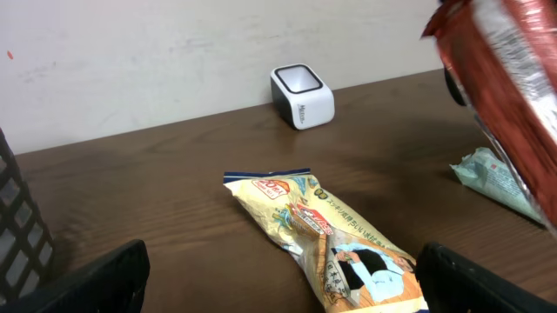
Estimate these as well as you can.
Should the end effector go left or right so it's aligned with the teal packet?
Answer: right
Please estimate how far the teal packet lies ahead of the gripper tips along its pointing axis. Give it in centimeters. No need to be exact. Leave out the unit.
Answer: 22
